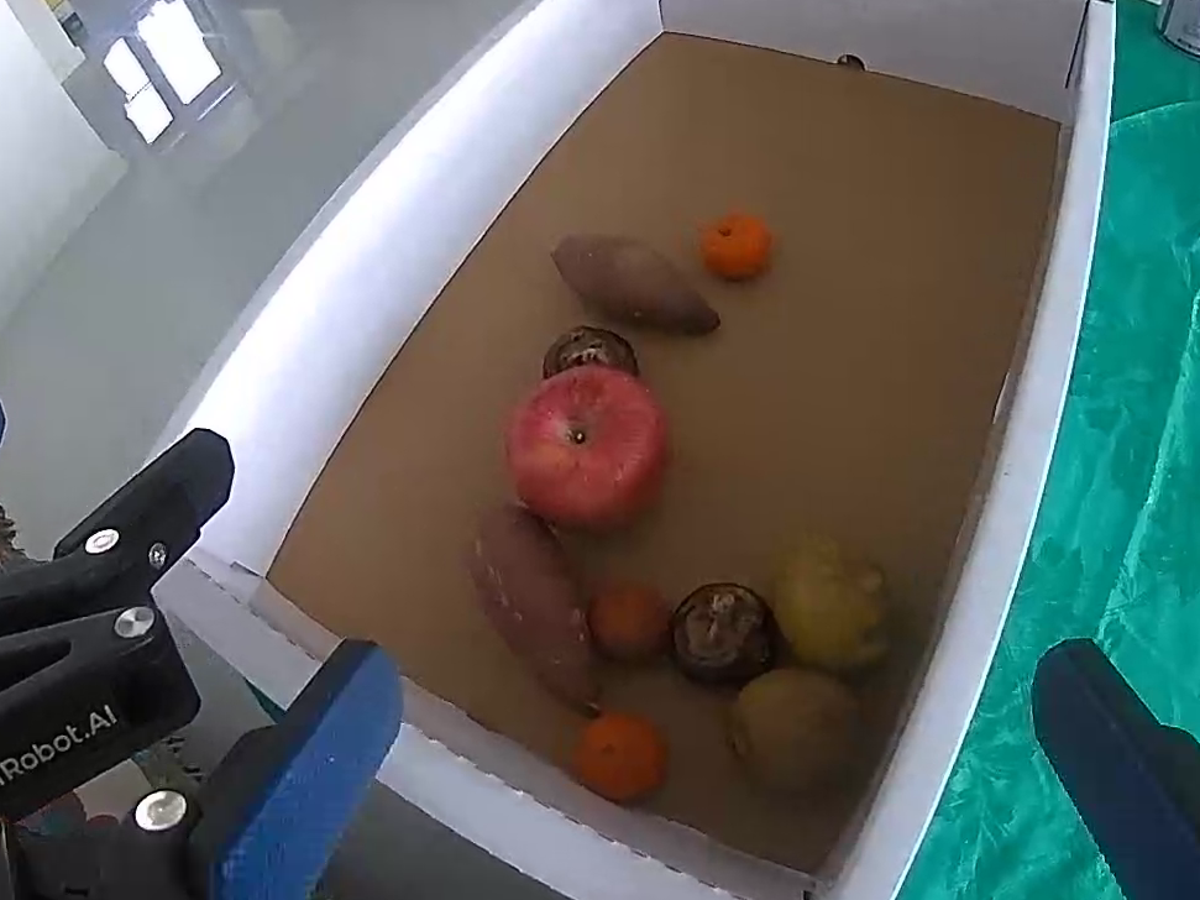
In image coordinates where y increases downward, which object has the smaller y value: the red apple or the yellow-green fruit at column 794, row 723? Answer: the red apple
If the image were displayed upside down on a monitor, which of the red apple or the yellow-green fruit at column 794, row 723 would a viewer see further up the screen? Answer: the yellow-green fruit
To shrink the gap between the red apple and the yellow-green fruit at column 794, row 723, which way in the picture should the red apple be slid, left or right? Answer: right
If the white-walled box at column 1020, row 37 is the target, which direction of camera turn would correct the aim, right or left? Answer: right
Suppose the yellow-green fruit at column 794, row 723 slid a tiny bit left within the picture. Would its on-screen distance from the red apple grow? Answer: no
